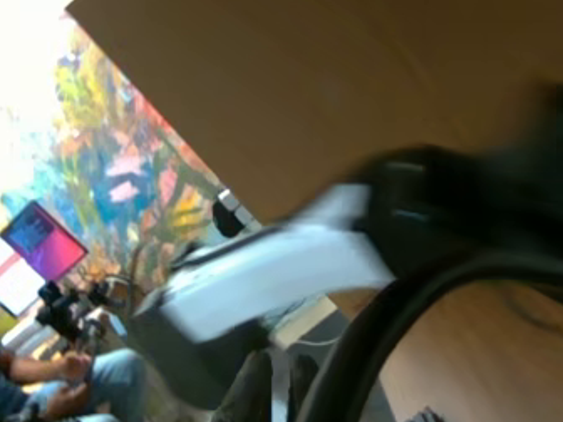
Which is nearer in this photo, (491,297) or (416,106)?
(491,297)

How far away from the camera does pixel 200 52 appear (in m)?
0.86

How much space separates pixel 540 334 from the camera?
2.483ft

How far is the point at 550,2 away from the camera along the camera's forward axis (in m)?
0.95

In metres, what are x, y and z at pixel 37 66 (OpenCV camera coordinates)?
(-0.916, -0.545, 2.009)

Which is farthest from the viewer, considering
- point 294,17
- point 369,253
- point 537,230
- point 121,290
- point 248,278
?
point 121,290

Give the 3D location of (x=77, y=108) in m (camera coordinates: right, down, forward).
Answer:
(-0.785, -0.399, 2.077)

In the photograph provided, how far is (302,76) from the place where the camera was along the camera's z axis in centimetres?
89.8

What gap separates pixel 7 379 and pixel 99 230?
0.72 metres

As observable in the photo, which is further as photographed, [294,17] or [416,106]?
[416,106]

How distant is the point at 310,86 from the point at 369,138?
0.473ft

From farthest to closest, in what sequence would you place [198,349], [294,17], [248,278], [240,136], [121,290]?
[121,290], [240,136], [294,17], [198,349], [248,278]

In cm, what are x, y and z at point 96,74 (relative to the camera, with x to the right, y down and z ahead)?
(-71.0, -52.5, 205.7)

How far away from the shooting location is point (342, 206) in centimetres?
38.0

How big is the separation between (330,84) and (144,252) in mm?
1563

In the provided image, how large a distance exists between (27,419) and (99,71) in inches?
50.42

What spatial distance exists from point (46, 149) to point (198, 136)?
1418mm

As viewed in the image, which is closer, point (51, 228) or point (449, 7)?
point (449, 7)

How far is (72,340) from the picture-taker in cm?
181.7

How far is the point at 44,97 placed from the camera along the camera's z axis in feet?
6.70

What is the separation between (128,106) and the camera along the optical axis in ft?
6.93

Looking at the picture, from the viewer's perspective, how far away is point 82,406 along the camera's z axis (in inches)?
60.37

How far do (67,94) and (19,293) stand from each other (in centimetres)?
79.1
